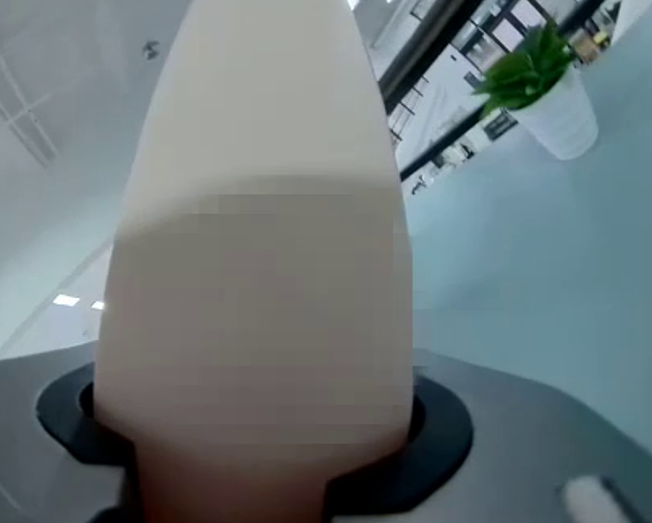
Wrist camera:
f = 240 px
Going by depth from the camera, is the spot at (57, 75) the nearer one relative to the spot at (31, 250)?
Yep.
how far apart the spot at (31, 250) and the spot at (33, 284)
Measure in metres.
Estimated: 0.34 m.
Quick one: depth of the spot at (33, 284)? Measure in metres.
Estimated at 1.26 m.
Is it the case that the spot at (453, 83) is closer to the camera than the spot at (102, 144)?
Nope.
